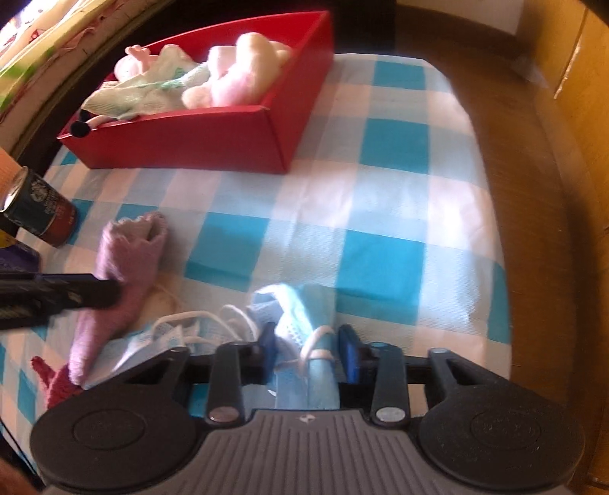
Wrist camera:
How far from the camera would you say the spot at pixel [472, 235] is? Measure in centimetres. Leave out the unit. 17.4
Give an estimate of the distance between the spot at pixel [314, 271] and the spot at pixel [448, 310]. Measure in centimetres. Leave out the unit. 9.0
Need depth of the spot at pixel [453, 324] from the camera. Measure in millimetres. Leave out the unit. 157
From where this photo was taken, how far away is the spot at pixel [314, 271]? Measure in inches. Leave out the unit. 7.2
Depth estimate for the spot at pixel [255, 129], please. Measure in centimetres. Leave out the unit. 16.8
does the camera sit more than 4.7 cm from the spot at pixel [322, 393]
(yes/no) yes
